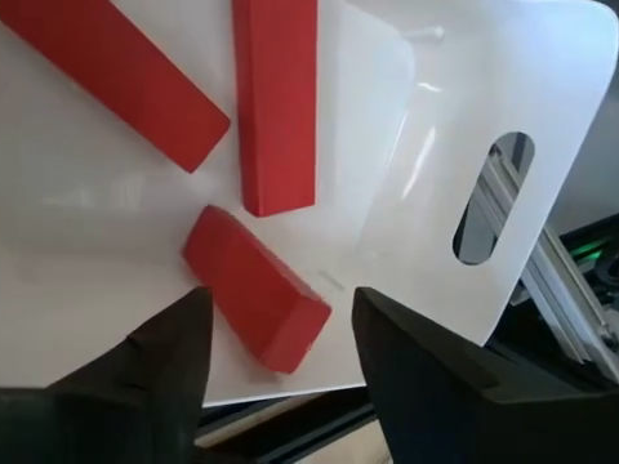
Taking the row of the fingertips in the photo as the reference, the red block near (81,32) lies above it.
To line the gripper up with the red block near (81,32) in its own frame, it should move 0.06 m to the left and 0.07 m up.
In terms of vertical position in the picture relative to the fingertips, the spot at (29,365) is further down.
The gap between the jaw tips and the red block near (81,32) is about 0.10 m.
